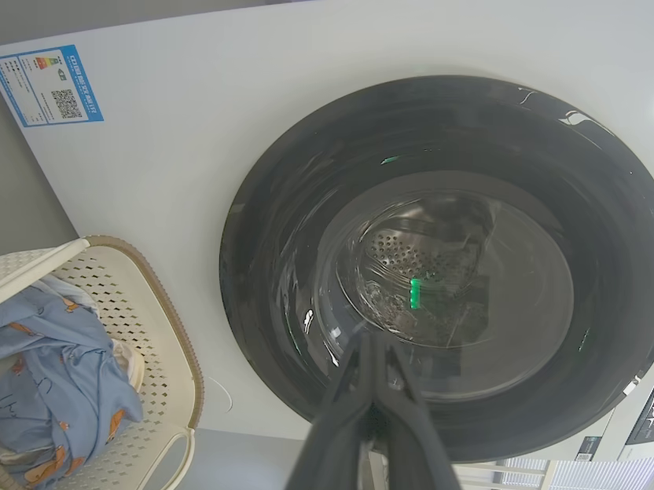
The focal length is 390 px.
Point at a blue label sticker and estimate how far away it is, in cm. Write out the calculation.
Position in the image: (42, 75)
Endpoints: (40, 50), (52, 124)
Size in pixels = √((52 - 40)² + (124 - 50)²) = 75 px
Actual size ≈ 6.6 cm
Depth = focal length × actual size / size in pixels = 390 × 6.6 / 75 = 34.3 cm
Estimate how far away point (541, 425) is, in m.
0.475
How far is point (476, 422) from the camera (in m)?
0.506
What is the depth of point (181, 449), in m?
0.469
